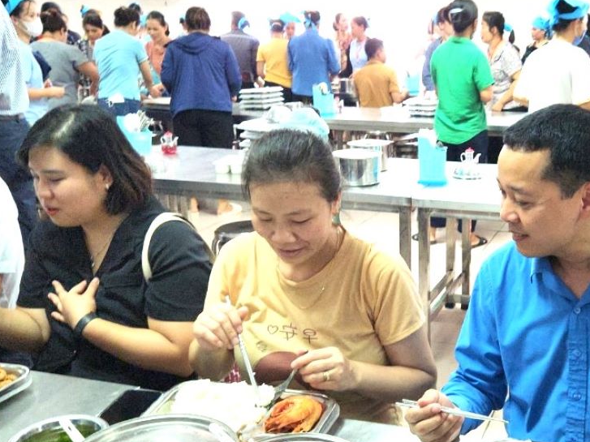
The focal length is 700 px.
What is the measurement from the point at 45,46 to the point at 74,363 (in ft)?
16.1

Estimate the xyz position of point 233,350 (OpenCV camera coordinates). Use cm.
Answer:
(-15, 32, 173)

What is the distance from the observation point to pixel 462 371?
1.61 meters

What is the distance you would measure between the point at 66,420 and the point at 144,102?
5.76 m

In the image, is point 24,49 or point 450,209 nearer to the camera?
point 450,209

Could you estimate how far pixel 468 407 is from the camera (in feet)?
4.98

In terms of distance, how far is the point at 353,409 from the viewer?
161 cm

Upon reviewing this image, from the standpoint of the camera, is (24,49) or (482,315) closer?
(482,315)

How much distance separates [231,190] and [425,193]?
38.9 inches

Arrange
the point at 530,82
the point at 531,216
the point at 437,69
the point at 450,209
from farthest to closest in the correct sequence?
the point at 437,69 > the point at 530,82 > the point at 450,209 > the point at 531,216

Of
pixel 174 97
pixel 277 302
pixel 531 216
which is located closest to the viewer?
pixel 531 216

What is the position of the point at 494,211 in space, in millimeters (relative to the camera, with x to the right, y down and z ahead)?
(834, -41, 2899)

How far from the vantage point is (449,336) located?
3.72m

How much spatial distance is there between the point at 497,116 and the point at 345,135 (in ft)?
8.06

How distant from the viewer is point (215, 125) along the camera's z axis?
227 inches

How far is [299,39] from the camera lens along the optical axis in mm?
6784

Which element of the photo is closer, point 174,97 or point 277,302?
point 277,302

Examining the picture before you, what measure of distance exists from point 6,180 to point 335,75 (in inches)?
175

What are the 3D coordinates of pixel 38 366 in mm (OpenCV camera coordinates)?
(-703, 401, 1962)

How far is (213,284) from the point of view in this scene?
178 cm

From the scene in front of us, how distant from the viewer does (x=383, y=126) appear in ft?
17.1

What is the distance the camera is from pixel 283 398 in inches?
53.7

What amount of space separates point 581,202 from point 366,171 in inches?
77.5
